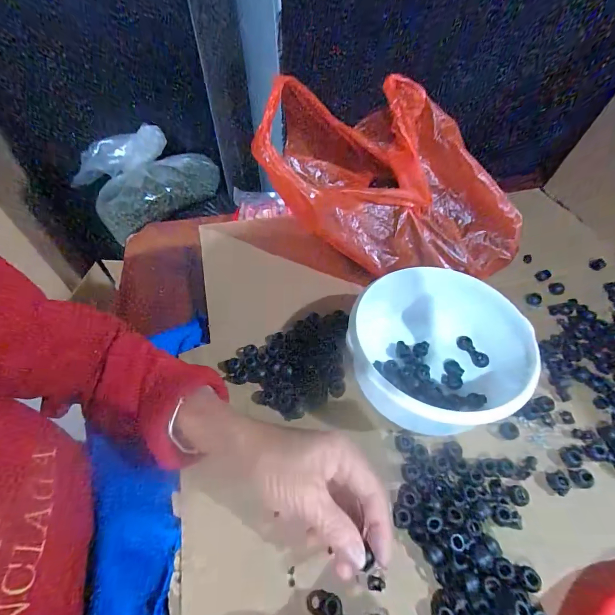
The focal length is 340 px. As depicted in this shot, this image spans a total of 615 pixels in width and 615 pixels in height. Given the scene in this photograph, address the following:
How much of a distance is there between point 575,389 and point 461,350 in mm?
111

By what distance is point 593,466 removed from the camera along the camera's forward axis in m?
0.305

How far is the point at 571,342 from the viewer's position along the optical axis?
14.96 inches

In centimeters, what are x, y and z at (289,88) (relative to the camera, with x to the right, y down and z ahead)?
(-1.9, -24.2, 37.9)

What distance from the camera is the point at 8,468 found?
0.205 metres

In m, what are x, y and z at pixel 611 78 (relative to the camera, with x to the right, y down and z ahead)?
(0.401, -0.301, 0.453)

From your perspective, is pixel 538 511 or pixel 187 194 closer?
pixel 538 511

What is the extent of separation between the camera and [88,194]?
35.74 inches

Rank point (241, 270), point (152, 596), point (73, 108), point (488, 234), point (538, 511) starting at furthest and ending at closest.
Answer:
point (73, 108) > point (241, 270) > point (488, 234) > point (538, 511) > point (152, 596)

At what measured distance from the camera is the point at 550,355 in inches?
14.68

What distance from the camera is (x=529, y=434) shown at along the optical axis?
0.324m

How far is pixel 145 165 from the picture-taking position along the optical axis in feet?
2.763

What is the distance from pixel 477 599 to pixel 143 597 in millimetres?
237

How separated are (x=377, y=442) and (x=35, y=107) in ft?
3.144

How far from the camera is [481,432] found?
329 mm

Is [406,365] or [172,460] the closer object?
[172,460]

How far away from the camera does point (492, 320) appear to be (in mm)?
350

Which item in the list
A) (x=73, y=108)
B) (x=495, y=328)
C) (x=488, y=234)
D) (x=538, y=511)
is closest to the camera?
(x=538, y=511)

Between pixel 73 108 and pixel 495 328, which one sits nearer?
pixel 495 328

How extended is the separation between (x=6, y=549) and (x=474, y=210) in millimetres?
522

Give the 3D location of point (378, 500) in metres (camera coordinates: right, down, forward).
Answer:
(0.050, 0.135, 0.241)

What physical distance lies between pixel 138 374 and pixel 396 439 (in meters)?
0.240

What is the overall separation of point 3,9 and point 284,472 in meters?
0.878
